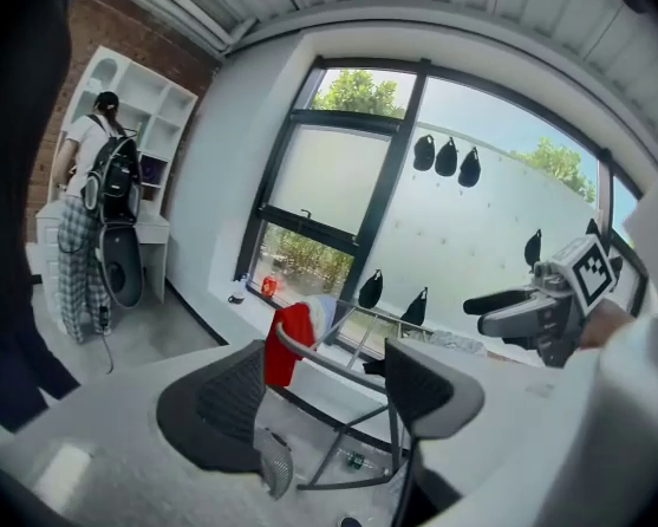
Q: If you stretched a string from the surface at (x=216, y=242) straight to the red garment located at (x=280, y=365), how long would it be (inches)?
A: 39.4 inches or so.
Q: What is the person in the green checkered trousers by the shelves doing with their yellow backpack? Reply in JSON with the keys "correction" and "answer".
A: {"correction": "The backpack is black, not yellow, and the checkered trousers are not green but dark and light.", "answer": "The person is wearing the backpack on their back."}
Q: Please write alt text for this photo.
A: A wide-angle view of a bright room with large black-framed windows, a red cloth hanging near a metal frame, and a person with a black backpack facing white shelves.
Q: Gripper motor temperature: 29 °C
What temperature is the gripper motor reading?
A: The gripper motor is reading 29 °C.
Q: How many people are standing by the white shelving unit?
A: There is one person standing by the white shelving unit.
